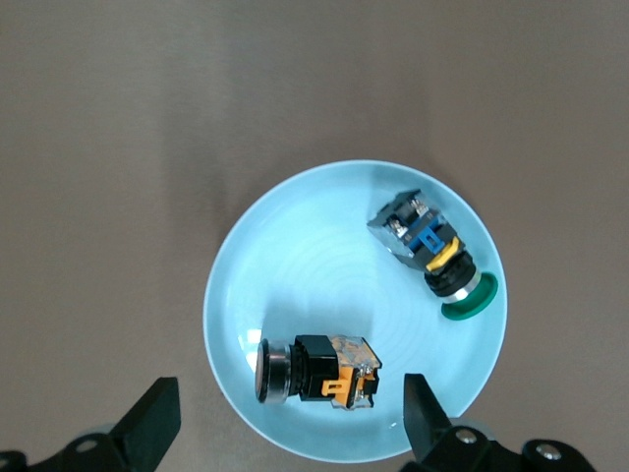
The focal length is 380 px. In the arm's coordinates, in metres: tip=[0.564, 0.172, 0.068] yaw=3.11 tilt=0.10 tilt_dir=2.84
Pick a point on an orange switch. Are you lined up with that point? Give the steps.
Orange switch: pixel (320, 371)
Going straight down, the gripper lands at: (290, 341)
Offset right in the picture ≈ 0.015 m
Offset up in the picture ≈ -0.014 m
Picture right, in the arm's axes = (cos(yaw), sin(yaw)) = (cos(3.11), sin(3.11)) = (-1.000, 0.032)
Picture up, in the arm's axes = (-sin(yaw), cos(yaw)) = (-0.032, -1.000)
Move = offset right * picture right + offset up * picture up = 0.015 * (-1.000, 0.032) + (-0.014) * (-0.032, -1.000) = (-0.015, 0.014) m
New position = tip + move = (0.564, 0.172) + (-0.015, 0.014) = (0.549, 0.186) m
Distance to move = sqrt((-0.015)^2 + 0.014^2) = 0.021 m
Lined up (within 0.02 m)? 0.021 >= 0.02, so no
